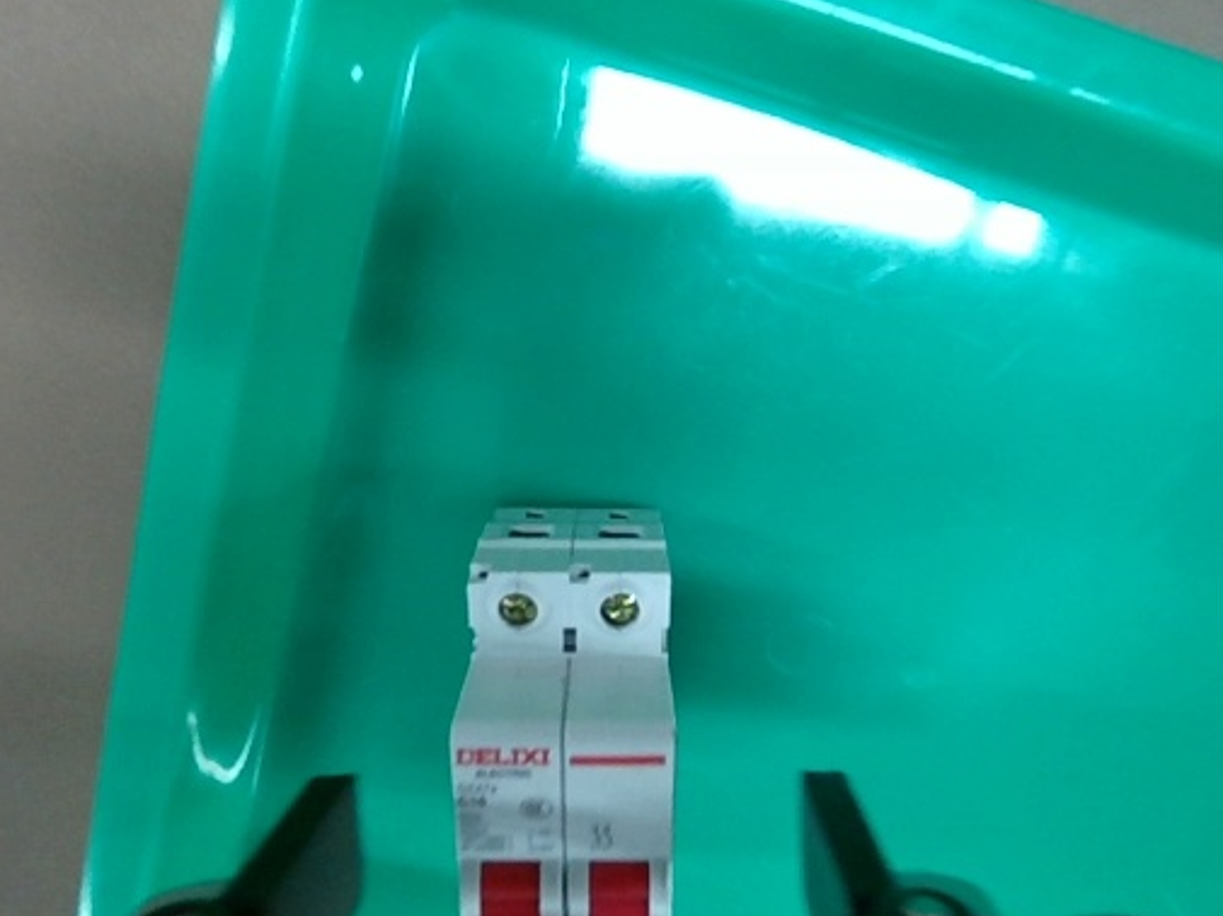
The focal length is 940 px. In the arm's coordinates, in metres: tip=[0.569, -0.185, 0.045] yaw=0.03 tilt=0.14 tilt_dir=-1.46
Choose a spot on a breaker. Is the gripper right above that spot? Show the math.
Breaker: at (567, 725)
Spot straight below the gripper: (578, 805)
Gap right in the picture ≈ 0.000 m
Gap up in the picture ≈ 0.022 m
Picture right, in the arm's axes = (cos(yaw), sin(yaw)) = (cos(0.03), sin(0.03)) = (1.000, 0.030)
Picture up, in the arm's axes = (-sin(yaw), cos(yaw)) = (-0.030, 1.000)
Move = gap right × picture right + gap up × picture up = 0.000 × (1.000, 0.030) + 0.022 × (-0.030, 1.000) = (-0.001, 0.022) m
Goal = tip + move = (0.569, -0.185) + (-0.001, 0.022) = (0.568, -0.163) m
Length of the move = √((-0.001)² + 0.022²) = 0.022 m
Lined up (within 0.02 m)? 0.022 ≥ 0.02, so no
